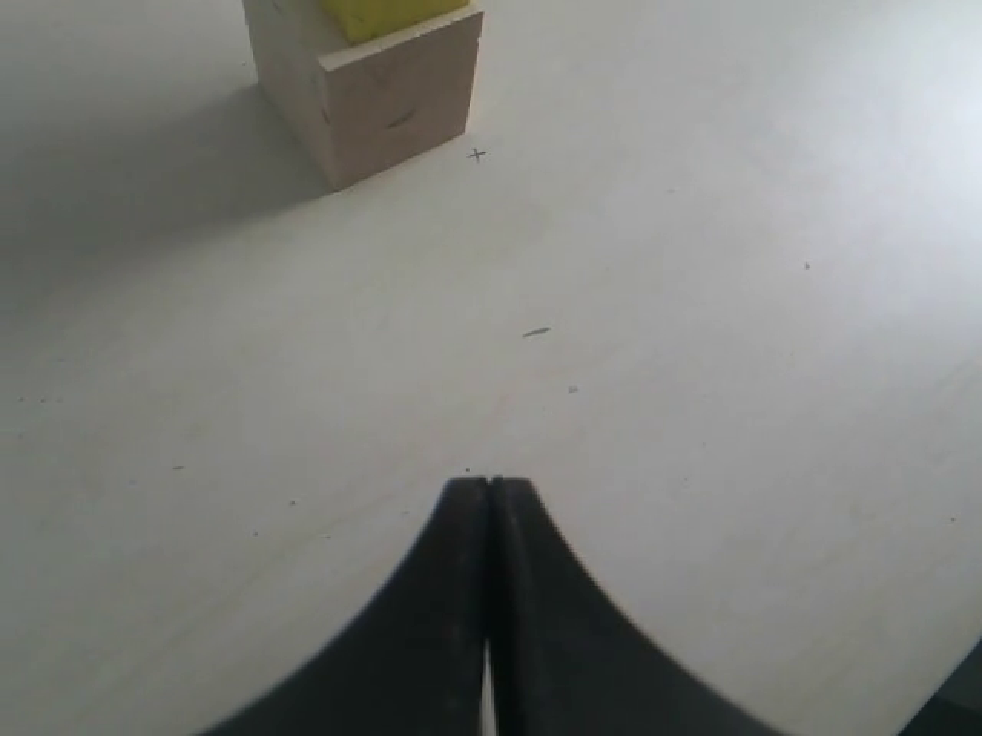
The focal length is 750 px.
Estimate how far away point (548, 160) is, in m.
0.397
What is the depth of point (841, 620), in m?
0.310
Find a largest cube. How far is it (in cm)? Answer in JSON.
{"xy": [370, 106], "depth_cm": 33.3}
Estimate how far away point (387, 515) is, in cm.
30.6
